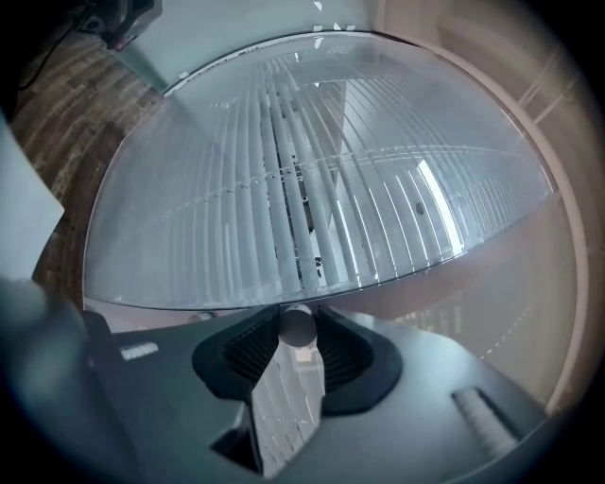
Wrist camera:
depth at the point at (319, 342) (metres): 0.096
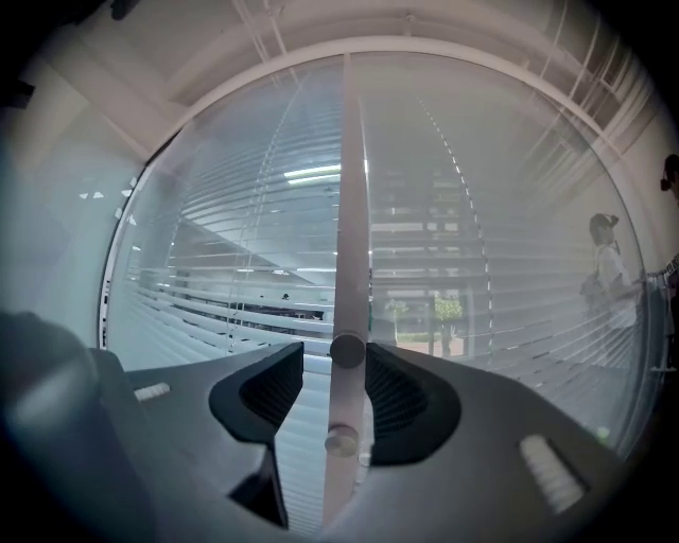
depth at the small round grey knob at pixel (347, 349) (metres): 0.123
